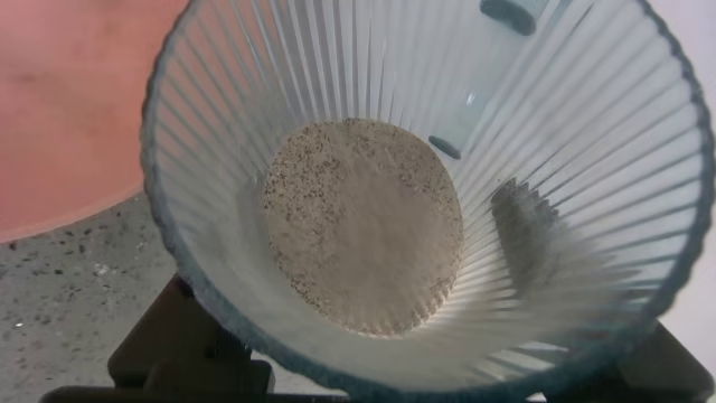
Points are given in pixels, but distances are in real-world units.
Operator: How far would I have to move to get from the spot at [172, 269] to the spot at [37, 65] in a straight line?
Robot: The 3D distance between the spot at [172, 269] and the spot at [37, 65] comes to 114 mm.
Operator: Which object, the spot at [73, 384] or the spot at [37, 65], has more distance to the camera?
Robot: In terms of distance to the camera, between the spot at [73, 384] and the spot at [37, 65] the larger belongs to the spot at [73, 384].
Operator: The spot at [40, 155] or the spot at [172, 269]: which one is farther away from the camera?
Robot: When the spot at [40, 155] and the spot at [172, 269] are compared by camera distance, the farther is the spot at [172, 269].
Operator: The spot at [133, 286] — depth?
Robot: Along the camera's viewing axis, the spot at [133, 286] is 184 mm out.
